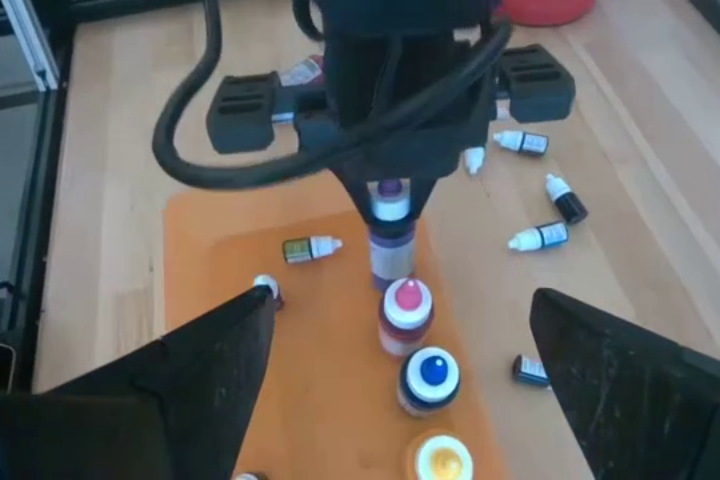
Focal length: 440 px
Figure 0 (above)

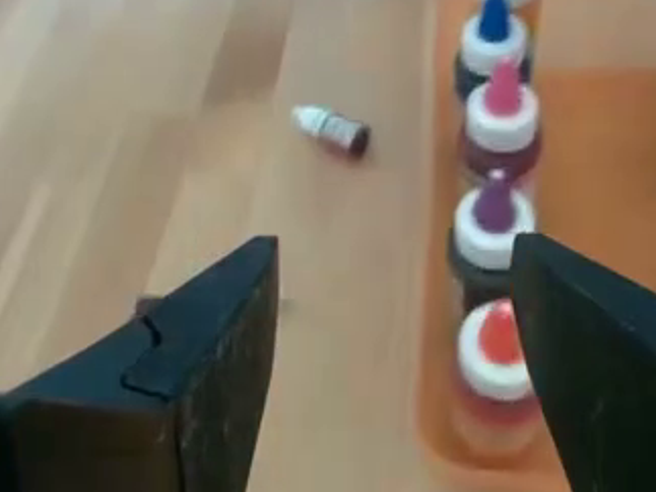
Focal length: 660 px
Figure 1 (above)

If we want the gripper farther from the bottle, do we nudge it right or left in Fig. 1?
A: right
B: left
B
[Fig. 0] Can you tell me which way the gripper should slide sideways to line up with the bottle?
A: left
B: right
B
